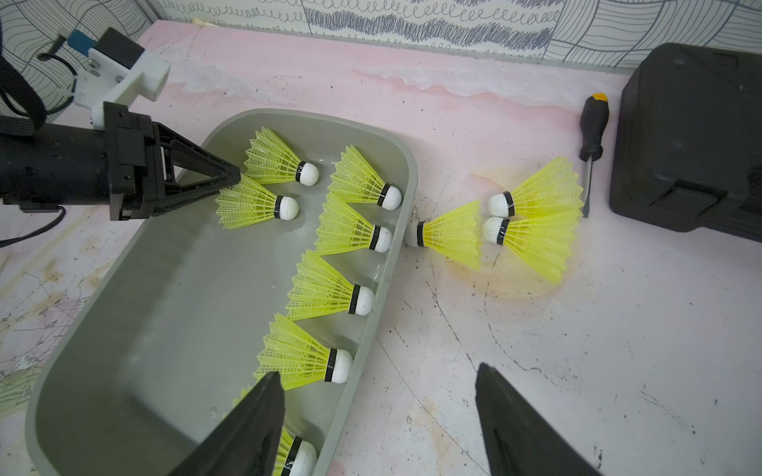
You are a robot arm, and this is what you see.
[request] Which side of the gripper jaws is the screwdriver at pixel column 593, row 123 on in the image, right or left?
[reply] Right.
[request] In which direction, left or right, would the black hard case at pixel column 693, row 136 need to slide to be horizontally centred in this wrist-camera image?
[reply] Left.
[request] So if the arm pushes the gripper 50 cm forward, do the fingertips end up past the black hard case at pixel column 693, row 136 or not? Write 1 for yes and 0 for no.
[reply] 1
